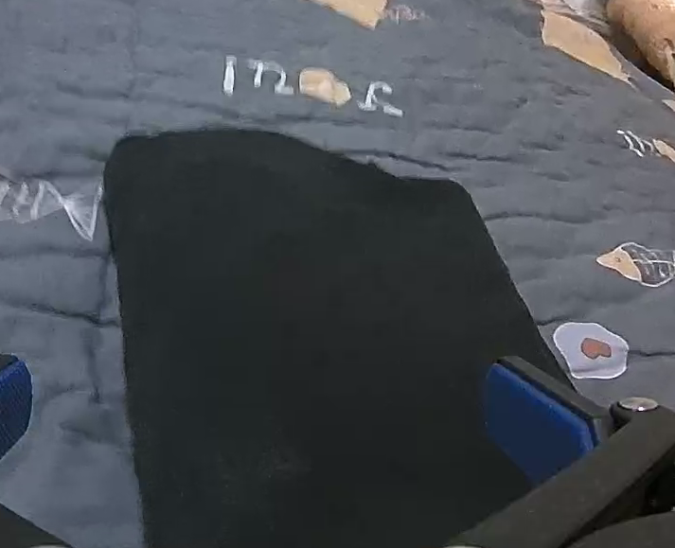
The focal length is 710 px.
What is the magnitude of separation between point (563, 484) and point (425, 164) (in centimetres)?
60.1

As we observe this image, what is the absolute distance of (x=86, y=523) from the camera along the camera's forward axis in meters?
0.285

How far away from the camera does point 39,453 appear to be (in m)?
0.300

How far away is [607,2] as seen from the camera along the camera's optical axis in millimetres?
1939

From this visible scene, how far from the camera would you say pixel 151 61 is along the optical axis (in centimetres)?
63.7

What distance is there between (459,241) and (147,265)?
18.4 cm

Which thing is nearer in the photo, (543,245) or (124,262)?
(124,262)

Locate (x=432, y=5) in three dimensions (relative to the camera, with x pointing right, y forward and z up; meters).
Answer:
(0.170, 1.144, 0.454)

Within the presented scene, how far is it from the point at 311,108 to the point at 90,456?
448mm

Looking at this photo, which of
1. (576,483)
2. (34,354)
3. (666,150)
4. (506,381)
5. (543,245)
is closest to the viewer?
(576,483)

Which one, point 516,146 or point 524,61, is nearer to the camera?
point 516,146

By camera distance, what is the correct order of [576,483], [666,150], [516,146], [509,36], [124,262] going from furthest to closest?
[509,36], [666,150], [516,146], [124,262], [576,483]

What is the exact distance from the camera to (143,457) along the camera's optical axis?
0.310 metres

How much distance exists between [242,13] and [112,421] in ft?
2.076

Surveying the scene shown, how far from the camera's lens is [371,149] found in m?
0.646

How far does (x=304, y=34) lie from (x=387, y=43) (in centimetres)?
13.7

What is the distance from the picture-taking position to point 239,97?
637 mm

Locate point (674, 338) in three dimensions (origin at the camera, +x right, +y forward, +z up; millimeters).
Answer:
(289, 558, -61)

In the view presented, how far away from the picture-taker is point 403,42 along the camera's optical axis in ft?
3.104

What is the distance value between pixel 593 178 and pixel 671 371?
31.1 cm

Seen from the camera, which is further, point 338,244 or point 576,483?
point 338,244

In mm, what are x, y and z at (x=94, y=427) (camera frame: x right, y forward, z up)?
(-115, 324, -77)

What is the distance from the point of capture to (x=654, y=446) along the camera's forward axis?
0.301 ft
